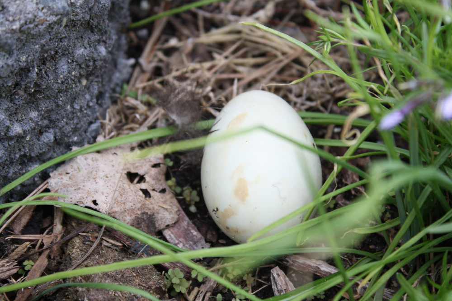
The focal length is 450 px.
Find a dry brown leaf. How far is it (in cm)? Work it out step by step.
Location: (118, 188)
Endpoints: (56, 169), (177, 206)
Size in pixels = √((177 - 56)² + (206 - 169)²) = 127 px
Real size ≈ 5.0 cm
Depth = focal length · real size / size in pixels = 450 · 5.0 / 127 = 17.7 cm
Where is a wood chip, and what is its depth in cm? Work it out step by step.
Location: (185, 234)
Endpoints: (172, 225), (206, 248)
Size in pixels = √((206 - 172)² + (248 - 225)²) = 41 px
Real size ≈ 1.6 cm
Depth = focal length · real size / size in pixels = 450 · 1.6 / 41 = 17.6 cm
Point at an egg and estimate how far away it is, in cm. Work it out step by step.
Location: (258, 166)
Endpoints: (246, 241), (269, 92)
Size in pixels = √((269 - 246)² + (241 - 92)²) = 151 px
Real size ≈ 5.4 cm
Depth = focal length · real size / size in pixels = 450 · 5.4 / 151 = 16.1 cm
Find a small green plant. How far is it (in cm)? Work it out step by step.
Location: (190, 197)
Endpoints: (187, 186), (195, 212)
Size in pixels = √((195 - 187)² + (212 - 186)²) = 27 px
Real size ≈ 1.2 cm
Depth = focal length · real size / size in pixels = 450 · 1.2 / 27 = 20.0 cm
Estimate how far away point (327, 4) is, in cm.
24.4
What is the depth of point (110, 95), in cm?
21.3
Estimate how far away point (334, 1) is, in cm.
24.5
